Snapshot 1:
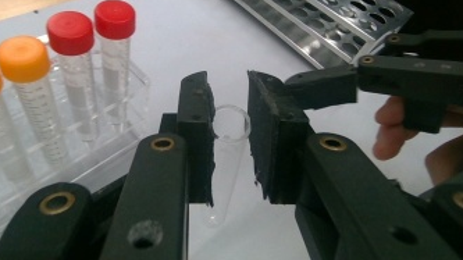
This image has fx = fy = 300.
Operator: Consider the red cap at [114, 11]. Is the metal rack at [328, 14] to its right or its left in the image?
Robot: Right
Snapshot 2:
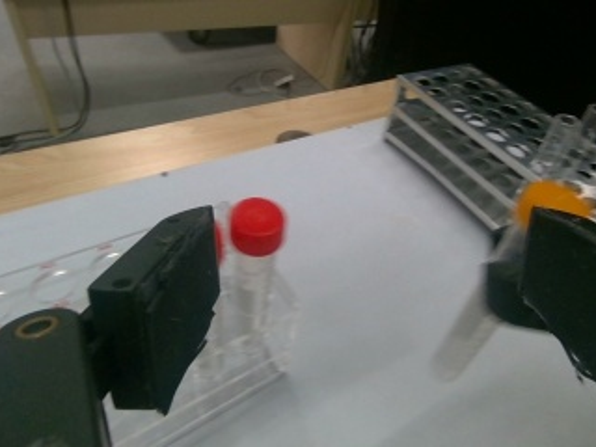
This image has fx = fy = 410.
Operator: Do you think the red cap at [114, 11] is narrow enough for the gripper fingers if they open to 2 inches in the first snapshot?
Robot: Yes
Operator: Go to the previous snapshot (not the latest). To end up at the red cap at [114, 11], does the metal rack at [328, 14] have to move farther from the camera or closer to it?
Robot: Closer
